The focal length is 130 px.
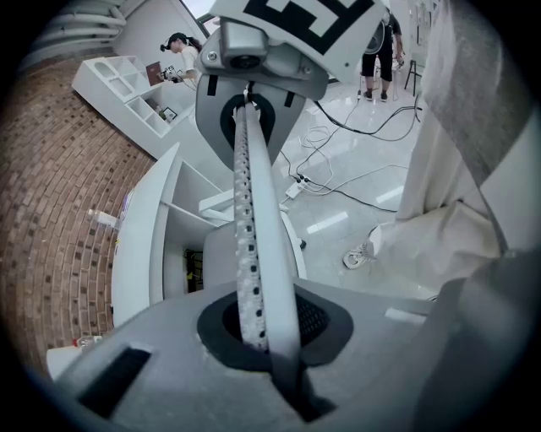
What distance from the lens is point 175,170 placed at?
542 millimetres

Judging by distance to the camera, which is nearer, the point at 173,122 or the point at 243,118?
the point at 243,118

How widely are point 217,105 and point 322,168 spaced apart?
111.9 centimetres

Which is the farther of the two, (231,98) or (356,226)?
(356,226)

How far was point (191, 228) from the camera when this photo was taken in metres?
0.674

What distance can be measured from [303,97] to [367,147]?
4.394ft

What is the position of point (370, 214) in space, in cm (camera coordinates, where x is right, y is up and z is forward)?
(69.6, -1.2, 76.0)

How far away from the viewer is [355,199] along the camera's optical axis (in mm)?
838

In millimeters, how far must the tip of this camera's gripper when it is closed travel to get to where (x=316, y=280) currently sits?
773

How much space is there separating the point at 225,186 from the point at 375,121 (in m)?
1.918

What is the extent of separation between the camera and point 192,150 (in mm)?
1148

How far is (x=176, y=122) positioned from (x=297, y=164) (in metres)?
1.289

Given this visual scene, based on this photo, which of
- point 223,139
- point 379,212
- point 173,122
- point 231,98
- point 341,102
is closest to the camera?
point 231,98

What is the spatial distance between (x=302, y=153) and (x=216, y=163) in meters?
0.964

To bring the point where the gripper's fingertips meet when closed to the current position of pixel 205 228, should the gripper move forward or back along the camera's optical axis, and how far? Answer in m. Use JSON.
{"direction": "forward", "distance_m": 0.607}

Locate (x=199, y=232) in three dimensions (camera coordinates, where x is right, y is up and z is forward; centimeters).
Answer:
(-45.4, -12.4, 74.2)

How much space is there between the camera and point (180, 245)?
2.769 ft

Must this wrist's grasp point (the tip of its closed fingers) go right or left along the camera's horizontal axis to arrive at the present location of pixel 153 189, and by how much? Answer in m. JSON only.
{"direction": "left", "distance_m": 0.526}

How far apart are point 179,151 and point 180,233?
96.7 centimetres

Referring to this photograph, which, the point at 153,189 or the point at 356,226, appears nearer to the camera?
the point at 153,189

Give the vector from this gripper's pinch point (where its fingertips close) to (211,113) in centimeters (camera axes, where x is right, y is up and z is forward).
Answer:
(-5.6, 13.5, -2.6)

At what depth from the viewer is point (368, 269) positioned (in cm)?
63.7

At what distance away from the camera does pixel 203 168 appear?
1368 mm

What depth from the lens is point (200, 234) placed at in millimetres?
767

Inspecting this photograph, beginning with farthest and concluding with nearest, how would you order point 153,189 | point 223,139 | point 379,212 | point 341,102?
point 341,102, point 379,212, point 153,189, point 223,139

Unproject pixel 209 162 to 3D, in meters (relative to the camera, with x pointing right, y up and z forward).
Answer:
(-0.708, 0.584, 1.332)

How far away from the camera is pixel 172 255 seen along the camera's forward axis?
2.452 ft
